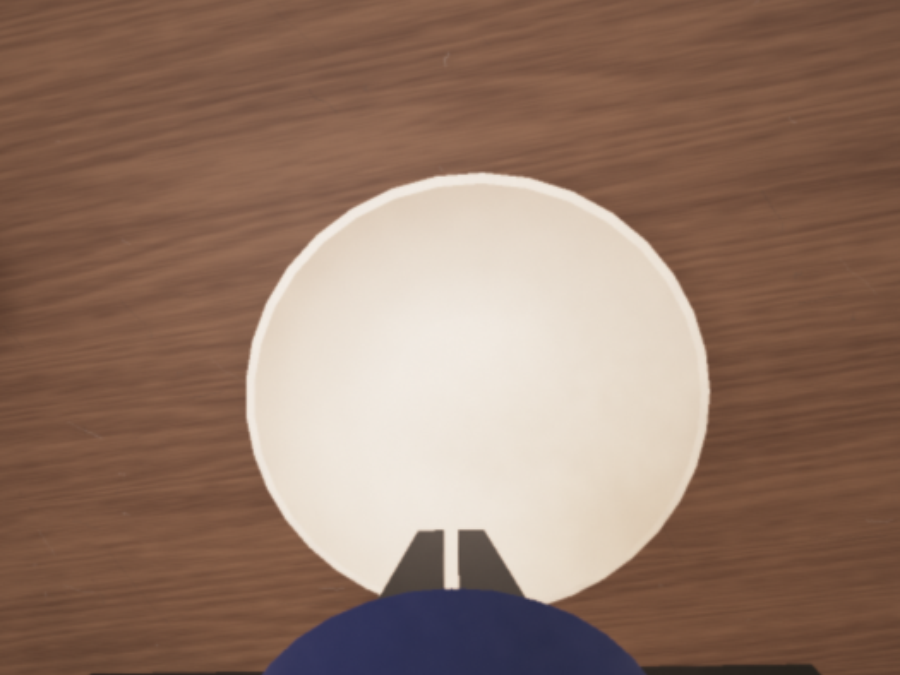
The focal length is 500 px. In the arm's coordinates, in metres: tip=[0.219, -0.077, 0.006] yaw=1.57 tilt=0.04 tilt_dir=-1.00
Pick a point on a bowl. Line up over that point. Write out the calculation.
Bowl: at (479, 384)
Spot straight below the gripper: (457, 420)
Gap right in the picture ≈ 0.009 m
Gap up in the picture ≈ 0.017 m
Picture right, in the arm's axes = (cos(yaw), sin(yaw)) = (cos(1.57), sin(1.57)) = (0.001, 1.000)
Picture up, in the arm's axes = (-sin(yaw), cos(yaw)) = (-1.000, 0.001)
Move = gap right × picture right + gap up × picture up = 0.009 × (0.001, 1.000) + 0.017 × (-1.000, 0.001) = (-0.017, 0.009) m
Goal = tip + move = (0.219, -0.077) + (-0.017, 0.009) = (0.202, -0.068) m
Length of the move = √((-0.017)² + 0.009²) = 0.019 m
Lined up already (within 0.02 m)? 0.019 < 0.02, so yes
